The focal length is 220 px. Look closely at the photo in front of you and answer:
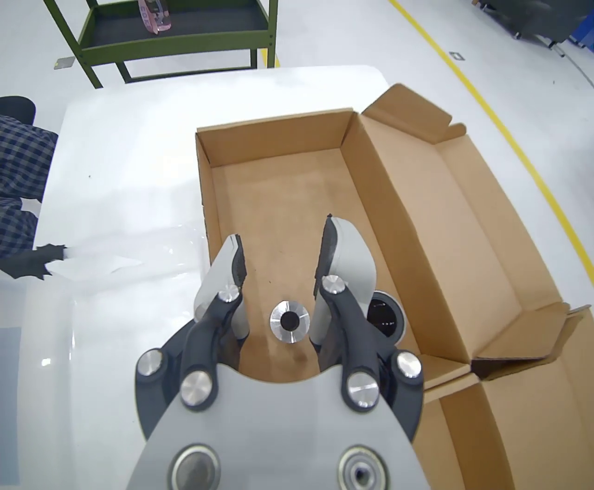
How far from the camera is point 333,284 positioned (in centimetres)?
8.9

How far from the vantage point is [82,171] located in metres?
0.314

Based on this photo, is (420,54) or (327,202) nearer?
(327,202)

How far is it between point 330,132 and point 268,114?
0.120m

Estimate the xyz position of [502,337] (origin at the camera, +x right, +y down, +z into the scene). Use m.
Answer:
(0.223, 0.106, 0.211)

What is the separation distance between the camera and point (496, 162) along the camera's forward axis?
46.76 inches

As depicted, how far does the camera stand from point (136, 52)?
66.6 cm

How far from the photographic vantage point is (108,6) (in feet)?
2.427

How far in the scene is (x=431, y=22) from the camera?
1753 mm

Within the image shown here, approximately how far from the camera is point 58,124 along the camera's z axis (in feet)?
3.373

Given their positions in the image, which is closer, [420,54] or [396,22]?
[420,54]

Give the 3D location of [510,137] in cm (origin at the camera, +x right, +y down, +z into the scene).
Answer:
(141.1, -62.0, 128.2)

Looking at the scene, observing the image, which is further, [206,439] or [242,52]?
[242,52]

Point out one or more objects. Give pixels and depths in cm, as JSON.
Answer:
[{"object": "small silver bushing", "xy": [290, 322], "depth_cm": 24.4}]

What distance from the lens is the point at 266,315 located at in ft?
0.826

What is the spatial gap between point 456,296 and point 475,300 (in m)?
0.038

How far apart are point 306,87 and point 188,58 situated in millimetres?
1253

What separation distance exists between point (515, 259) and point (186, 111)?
1.853ft
